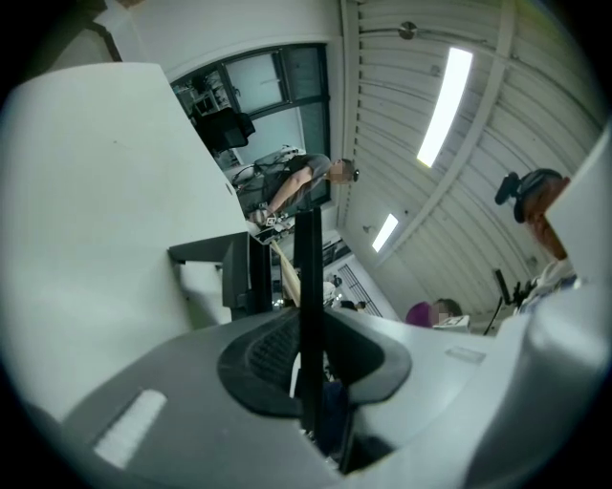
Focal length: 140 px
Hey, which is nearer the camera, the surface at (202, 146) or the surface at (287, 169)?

the surface at (202, 146)

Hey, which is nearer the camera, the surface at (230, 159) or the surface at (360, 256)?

the surface at (230, 159)

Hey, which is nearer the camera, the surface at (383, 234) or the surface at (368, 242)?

the surface at (383, 234)

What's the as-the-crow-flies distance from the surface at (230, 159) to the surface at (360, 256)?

~4.09 m

